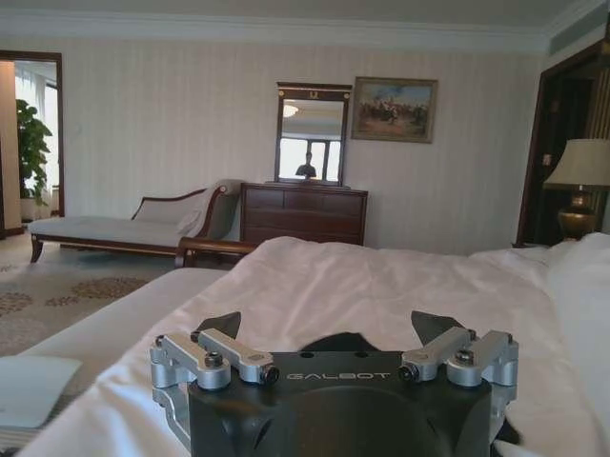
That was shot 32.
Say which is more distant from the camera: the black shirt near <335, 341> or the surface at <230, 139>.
The surface at <230, 139>.
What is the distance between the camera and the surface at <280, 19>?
11.9 ft.
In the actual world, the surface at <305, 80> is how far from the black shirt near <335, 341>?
11.6 ft.
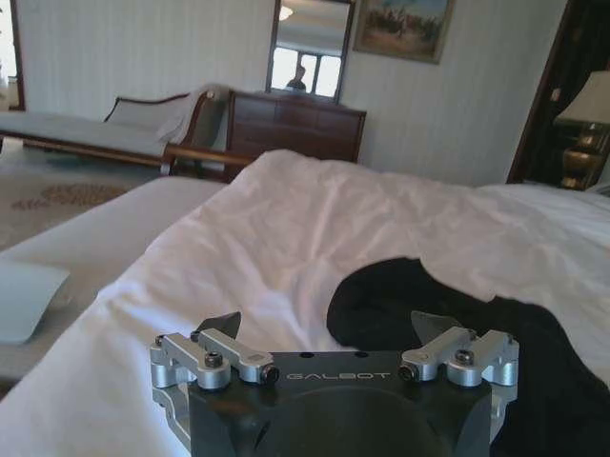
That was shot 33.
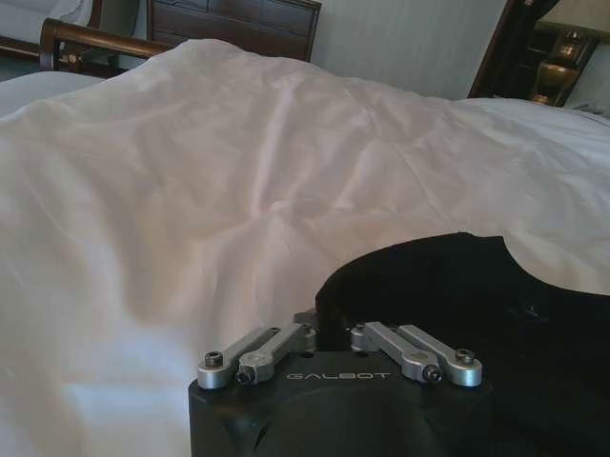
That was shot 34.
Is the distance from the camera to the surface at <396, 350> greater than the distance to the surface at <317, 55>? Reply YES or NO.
NO.
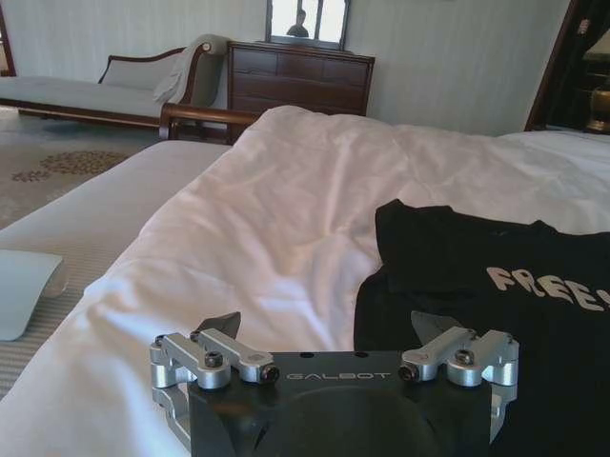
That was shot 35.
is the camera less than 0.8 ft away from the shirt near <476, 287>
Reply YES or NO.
NO.
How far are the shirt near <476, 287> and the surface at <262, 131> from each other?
2.8 ft.
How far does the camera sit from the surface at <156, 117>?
9.5 ft.
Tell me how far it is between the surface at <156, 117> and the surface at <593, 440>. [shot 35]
10.3 ft.
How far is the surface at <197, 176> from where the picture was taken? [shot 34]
1.2 ft.
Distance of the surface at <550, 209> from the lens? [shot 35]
2.6 ft.
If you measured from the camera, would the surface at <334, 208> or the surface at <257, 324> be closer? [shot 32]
The surface at <257, 324>.
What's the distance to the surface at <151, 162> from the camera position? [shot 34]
1.2 ft.
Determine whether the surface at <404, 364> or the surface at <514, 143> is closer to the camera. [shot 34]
The surface at <404, 364>.
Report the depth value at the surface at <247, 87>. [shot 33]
11.6 ft.
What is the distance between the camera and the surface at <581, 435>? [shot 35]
1.0 ft.
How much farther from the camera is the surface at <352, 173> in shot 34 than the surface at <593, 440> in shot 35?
0.6 ft.
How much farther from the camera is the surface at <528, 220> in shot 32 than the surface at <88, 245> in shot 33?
8.6 ft.
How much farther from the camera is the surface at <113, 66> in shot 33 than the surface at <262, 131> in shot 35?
7.8 ft.
